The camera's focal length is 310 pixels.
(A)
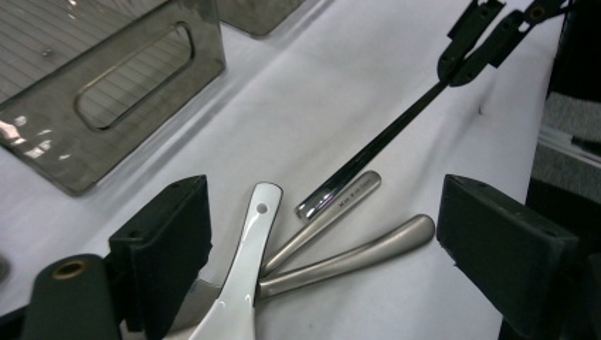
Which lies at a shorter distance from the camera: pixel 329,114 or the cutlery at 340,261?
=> cutlery at 340,261
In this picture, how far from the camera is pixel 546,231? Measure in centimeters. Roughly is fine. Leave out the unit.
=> 6
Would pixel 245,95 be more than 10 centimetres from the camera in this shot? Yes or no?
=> yes
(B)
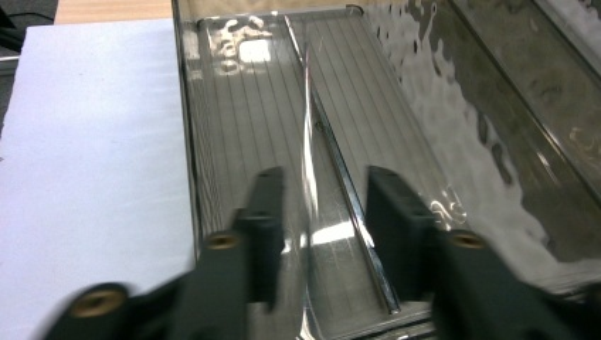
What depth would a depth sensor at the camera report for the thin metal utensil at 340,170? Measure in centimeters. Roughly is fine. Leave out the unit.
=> 20
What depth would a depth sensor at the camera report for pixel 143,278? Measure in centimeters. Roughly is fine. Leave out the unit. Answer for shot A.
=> 6
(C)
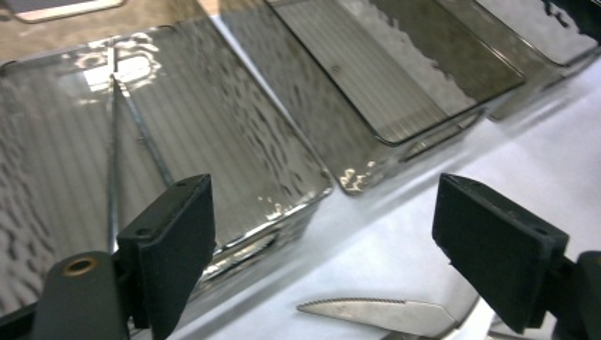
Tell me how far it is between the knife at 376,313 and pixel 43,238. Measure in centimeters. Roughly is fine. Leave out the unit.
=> 21
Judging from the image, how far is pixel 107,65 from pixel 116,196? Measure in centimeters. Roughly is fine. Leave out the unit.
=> 13
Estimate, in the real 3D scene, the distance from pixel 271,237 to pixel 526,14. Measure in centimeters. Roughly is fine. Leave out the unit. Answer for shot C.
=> 43
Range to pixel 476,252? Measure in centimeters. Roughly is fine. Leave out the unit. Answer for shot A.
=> 8
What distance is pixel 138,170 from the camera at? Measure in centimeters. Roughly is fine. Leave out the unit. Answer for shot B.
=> 19
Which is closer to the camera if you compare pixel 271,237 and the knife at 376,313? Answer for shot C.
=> pixel 271,237
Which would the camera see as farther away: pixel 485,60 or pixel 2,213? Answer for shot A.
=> pixel 2,213
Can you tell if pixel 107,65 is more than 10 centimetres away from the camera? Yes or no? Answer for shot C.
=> yes
